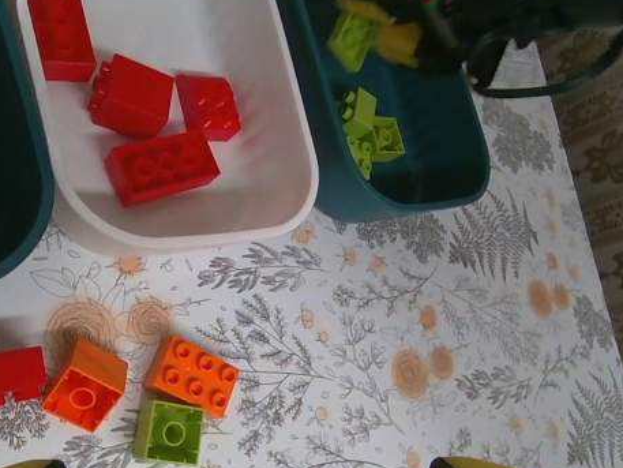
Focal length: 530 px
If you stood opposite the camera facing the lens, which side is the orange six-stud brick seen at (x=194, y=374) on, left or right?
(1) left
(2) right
(2) right

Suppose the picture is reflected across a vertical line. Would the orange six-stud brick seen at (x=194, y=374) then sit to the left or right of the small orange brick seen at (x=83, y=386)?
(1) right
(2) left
(2) left

